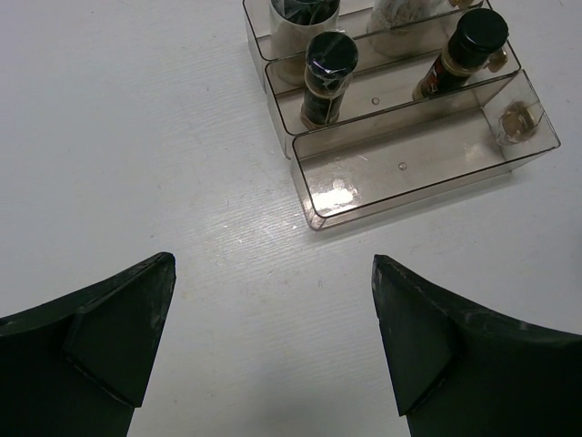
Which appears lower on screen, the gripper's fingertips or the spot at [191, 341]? The spot at [191, 341] is lower in the photo.
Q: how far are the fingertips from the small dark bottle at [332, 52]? 204 millimeters in a straight line.
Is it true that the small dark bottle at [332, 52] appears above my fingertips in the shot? Yes.
